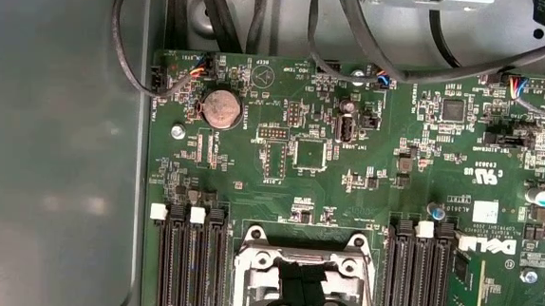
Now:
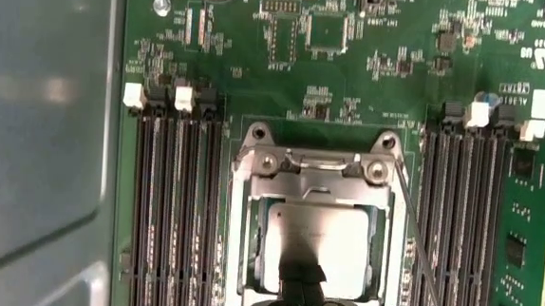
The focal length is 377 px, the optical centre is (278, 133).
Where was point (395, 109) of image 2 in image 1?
[364, 215]
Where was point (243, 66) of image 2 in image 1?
[243, 180]
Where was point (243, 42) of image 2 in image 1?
[243, 161]
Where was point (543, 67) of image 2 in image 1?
[482, 182]
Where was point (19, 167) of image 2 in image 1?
[80, 292]
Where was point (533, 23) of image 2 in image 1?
[473, 148]
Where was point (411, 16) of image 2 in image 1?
[377, 142]
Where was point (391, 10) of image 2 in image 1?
[361, 138]
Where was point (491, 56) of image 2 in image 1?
[440, 173]
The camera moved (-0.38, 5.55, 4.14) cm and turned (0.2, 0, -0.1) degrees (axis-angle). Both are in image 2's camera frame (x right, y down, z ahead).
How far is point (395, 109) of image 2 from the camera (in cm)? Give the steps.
Match in image 1: (364, 215)
Lens distortion: small
With the camera's turn undone = (364, 215) rotated by (-0.2, 0, 0.1) degrees = (364, 217)
Disparity in y = 217 − 109 = 108 px
Pixels from centre = 217 − 133 = 84 px
Depth = (focal length × move down − pixels from centre × move ahead) / disparity = (377 × 5.55 − 84 × 4.14) / 108 = (2092.35 − 347.76) / 108 = 1744.59 / 108 = 16.2 cm
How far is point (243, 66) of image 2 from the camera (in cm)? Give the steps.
Match in image 1: (243, 180)
Lens distortion: small
With the camera's turn undone = (243, 180) rotated by (-0.2, 0, 0.1) degrees = (243, 181)
Disparity in y = 181 − 66 = 115 px
Pixels from centre = 181 − 133 = 48 px
Depth = (focal length × move down − pixels from centre × move ahead) / disparity = (377 × 5.55 − 48 × 4.14) / 115 = (2092.35 − 198.72) / 115 = 1893.63 / 115 = 16.5 cm
